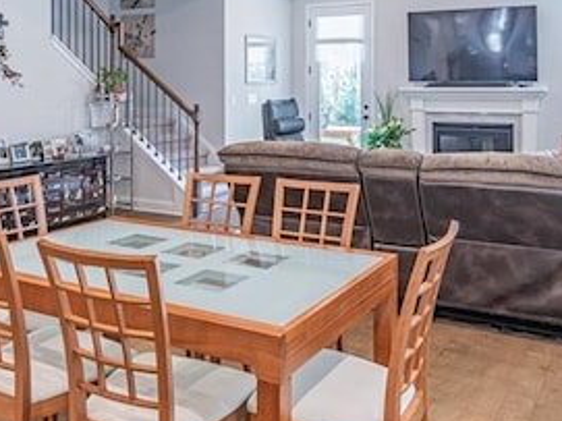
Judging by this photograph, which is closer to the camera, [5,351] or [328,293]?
[328,293]

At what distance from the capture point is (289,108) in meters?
8.72

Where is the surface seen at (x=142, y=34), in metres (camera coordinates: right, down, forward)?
(-1.78, -2.26, 8.80)

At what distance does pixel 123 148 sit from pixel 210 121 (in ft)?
3.95

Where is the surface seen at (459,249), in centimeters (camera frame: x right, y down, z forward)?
(100, 21, 400)

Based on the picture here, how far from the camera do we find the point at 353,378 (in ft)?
7.63

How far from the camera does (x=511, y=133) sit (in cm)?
821

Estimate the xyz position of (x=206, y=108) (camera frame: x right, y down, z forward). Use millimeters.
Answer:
(-906, -1238, 8416)

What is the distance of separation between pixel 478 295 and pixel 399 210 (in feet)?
2.08

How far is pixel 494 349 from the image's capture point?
3831 millimetres

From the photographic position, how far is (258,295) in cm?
227

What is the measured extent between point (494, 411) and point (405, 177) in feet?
4.50

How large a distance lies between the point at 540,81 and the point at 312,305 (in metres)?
6.82

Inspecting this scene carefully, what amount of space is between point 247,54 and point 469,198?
5289mm

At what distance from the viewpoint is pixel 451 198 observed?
3.90 m

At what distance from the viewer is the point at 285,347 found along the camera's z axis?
1922mm

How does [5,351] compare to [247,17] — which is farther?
[247,17]

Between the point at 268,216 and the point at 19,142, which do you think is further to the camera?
the point at 19,142

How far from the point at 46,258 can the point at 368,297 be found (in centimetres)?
108

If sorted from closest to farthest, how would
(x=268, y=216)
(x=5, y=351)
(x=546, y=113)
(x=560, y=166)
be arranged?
(x=5, y=351) → (x=560, y=166) → (x=268, y=216) → (x=546, y=113)

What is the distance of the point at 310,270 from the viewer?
2.55 metres

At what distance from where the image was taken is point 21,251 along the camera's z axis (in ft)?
8.88

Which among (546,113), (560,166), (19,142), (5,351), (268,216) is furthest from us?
(546,113)
